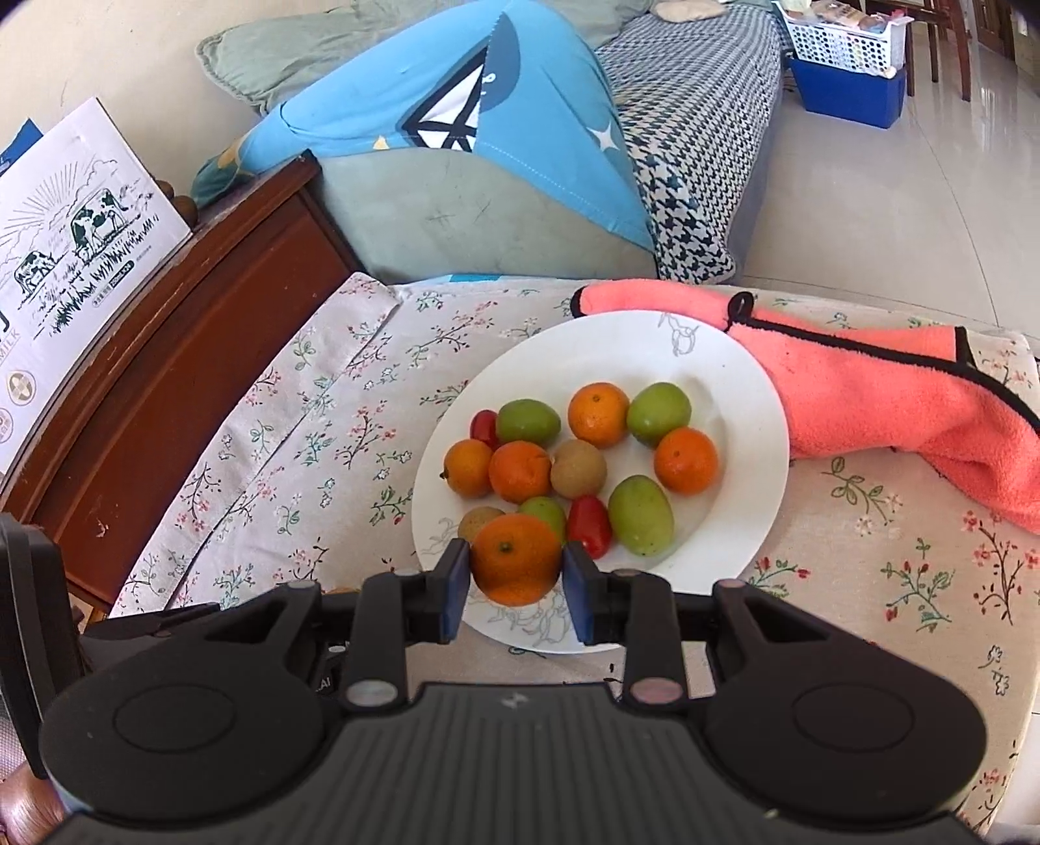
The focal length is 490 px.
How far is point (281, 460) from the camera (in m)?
0.385
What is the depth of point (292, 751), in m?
0.043
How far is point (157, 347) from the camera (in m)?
0.339
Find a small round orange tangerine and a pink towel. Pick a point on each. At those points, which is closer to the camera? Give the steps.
Small round orange tangerine: at (515, 564), depth ≈ 13.1 cm
Pink towel: at (910, 404), depth ≈ 16.4 cm
Comparison: 13.1 < 16.4
Closer: small round orange tangerine
